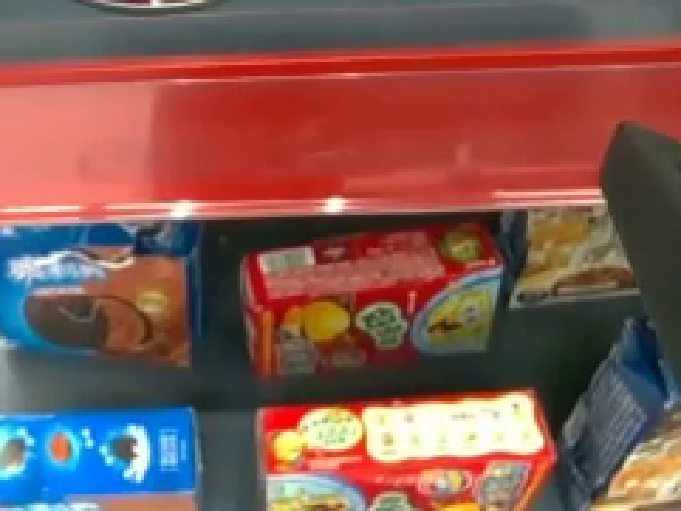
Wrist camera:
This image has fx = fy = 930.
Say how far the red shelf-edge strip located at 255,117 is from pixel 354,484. Measured point to point, the red shelf-edge strip located at 255,117 and pixel 354,484 are 33.4 centimetres apart.
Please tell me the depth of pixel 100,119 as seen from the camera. From the viewpoint of this photo, pixel 100,119 is 20.5 centimetres away.
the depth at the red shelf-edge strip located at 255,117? The red shelf-edge strip located at 255,117 lies at roughly 21.0 centimetres from the camera.
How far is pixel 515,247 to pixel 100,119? Measured point to point, pixel 515,247 and pixel 100,119 are 43.1 centimetres apart.
